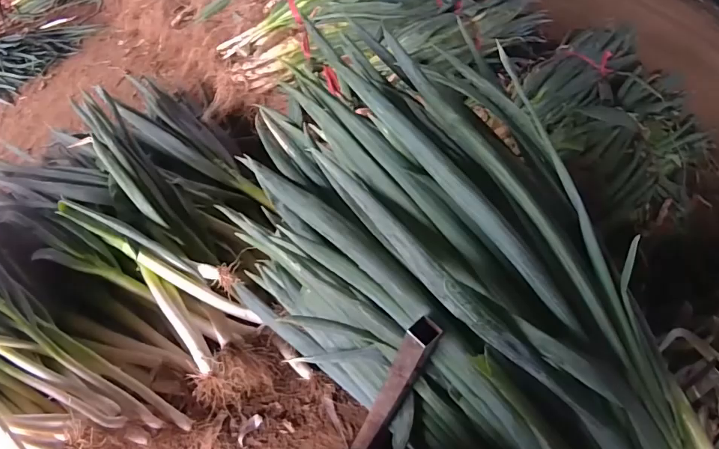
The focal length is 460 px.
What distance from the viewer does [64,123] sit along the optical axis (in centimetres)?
149.1

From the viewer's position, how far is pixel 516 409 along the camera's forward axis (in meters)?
0.381

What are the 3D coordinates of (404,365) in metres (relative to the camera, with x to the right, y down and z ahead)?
(0.049, 0.136, 0.441)

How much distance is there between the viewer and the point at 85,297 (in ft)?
2.651

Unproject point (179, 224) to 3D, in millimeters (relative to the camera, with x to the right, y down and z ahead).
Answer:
(-364, -1, 885)

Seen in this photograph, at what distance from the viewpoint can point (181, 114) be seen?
127.1cm

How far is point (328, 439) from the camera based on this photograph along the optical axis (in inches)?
31.35

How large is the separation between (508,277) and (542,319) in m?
0.055

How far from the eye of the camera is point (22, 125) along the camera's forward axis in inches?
59.14

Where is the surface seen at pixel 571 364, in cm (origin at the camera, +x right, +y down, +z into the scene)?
(18.6, 11.0, 34.8)

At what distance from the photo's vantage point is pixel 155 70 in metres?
1.706

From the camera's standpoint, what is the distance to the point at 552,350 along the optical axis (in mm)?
348

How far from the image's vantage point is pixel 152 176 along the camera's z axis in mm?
928
